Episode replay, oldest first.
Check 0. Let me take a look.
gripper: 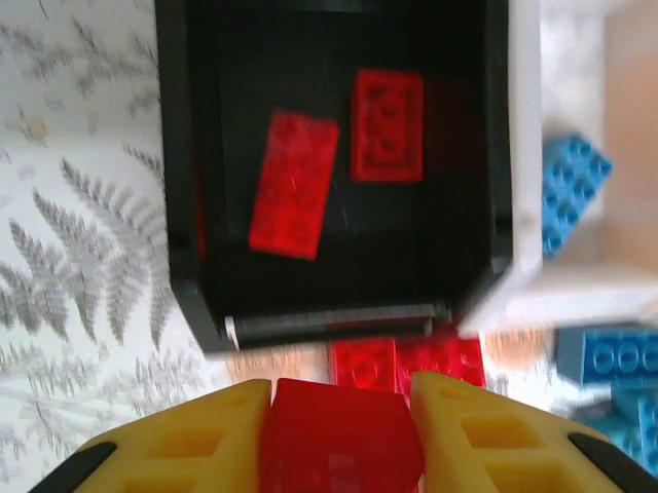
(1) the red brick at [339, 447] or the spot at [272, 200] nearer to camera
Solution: the red brick at [339, 447]
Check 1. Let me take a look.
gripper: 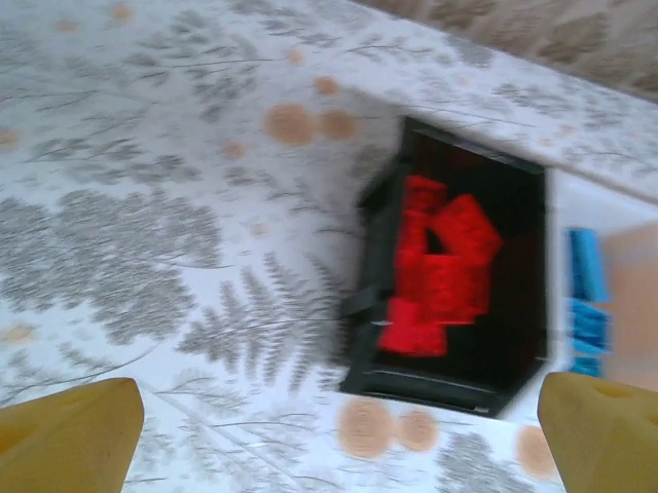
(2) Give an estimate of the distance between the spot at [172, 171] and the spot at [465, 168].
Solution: ~21.4 centimetres
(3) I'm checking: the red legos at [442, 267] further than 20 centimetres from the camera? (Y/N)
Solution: Y
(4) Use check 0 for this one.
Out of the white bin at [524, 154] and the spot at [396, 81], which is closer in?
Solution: the white bin at [524, 154]
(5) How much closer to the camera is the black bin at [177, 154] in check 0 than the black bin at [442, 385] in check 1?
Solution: 13.0 centimetres
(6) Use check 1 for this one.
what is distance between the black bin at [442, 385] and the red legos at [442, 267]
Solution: ~8.1 centimetres
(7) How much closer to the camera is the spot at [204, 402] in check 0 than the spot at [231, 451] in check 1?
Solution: 17.4 centimetres
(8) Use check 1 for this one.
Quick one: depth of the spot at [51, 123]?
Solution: ~27.5 centimetres
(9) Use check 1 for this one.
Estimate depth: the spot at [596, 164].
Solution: ~42.6 centimetres
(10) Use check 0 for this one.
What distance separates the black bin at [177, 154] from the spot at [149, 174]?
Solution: ~8.2 centimetres
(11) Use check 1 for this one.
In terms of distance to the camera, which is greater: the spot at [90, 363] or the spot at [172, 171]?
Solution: the spot at [172, 171]
